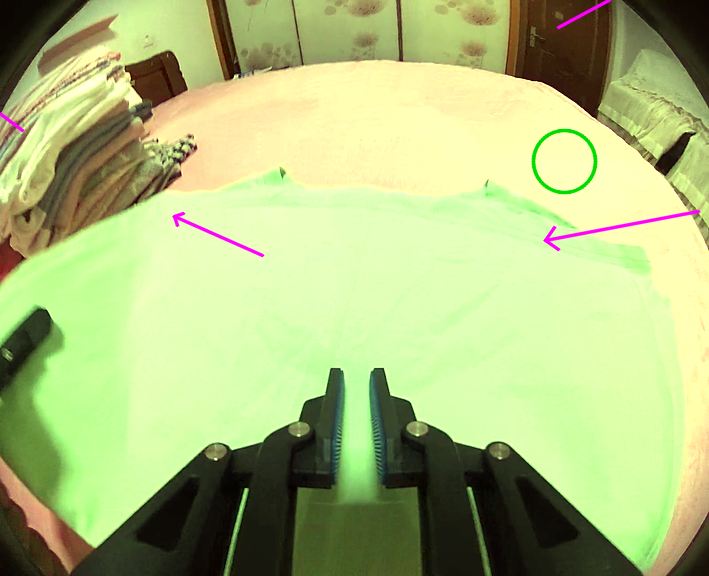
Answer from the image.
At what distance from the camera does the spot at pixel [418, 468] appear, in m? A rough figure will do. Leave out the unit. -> 0.07
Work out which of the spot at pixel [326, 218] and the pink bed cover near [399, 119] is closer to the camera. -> spot at pixel [326, 218]
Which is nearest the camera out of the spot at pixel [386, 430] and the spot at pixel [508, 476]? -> spot at pixel [508, 476]
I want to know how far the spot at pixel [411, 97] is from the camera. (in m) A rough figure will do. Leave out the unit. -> 0.37
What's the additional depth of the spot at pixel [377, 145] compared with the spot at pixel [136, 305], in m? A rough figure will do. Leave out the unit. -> 0.09
